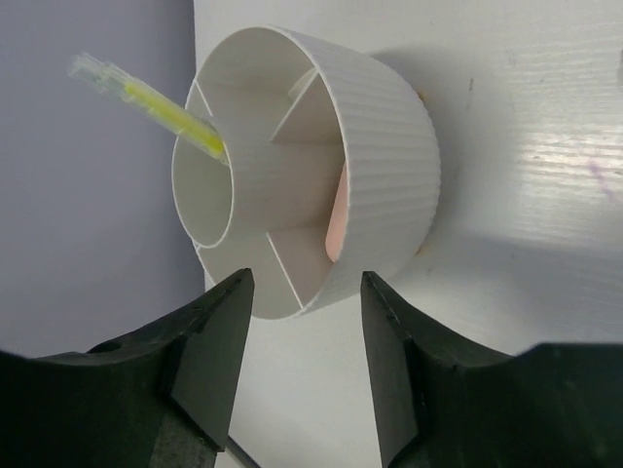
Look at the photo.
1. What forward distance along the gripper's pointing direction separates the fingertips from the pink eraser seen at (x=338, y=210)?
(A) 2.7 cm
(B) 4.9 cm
(B) 4.9 cm
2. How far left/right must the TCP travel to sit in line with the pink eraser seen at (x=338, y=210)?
Right 1.4 cm.
